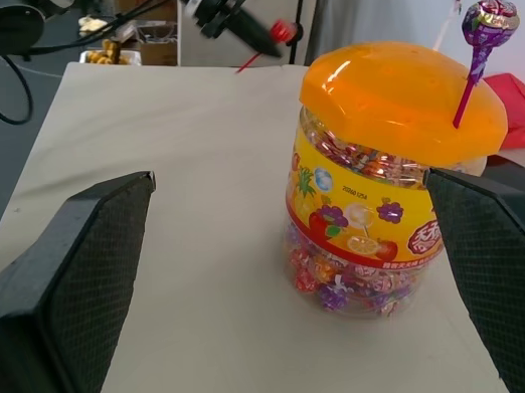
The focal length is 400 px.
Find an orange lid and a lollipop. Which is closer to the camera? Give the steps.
Orange lid: pixel (387, 96), depth ≈ 24.8 cm
Lollipop: pixel (491, 21), depth ≈ 20.1 cm
Depths: 20.1 < 24.8
Closer: lollipop
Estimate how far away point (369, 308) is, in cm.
33.6
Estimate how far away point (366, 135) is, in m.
0.25
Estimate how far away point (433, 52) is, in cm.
29.4
